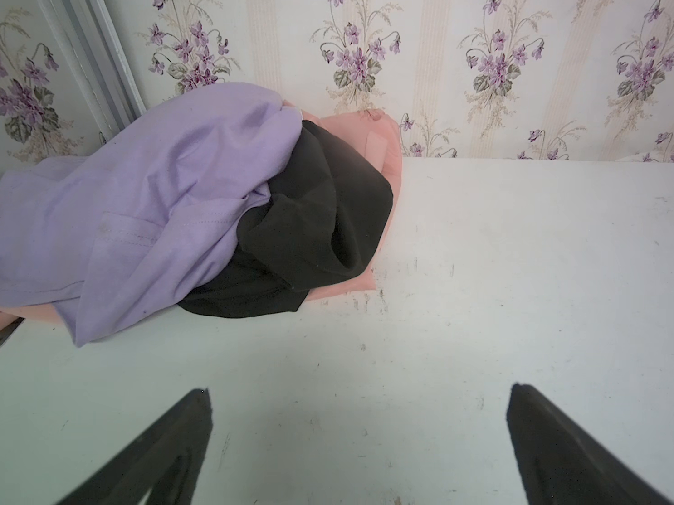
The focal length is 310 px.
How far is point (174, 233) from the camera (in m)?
0.239
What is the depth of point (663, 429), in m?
0.208
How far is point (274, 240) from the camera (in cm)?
20.6
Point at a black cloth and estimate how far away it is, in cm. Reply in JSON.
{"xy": [309, 237], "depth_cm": 19.4}
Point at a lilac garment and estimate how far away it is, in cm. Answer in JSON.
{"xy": [106, 231], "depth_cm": 22.5}
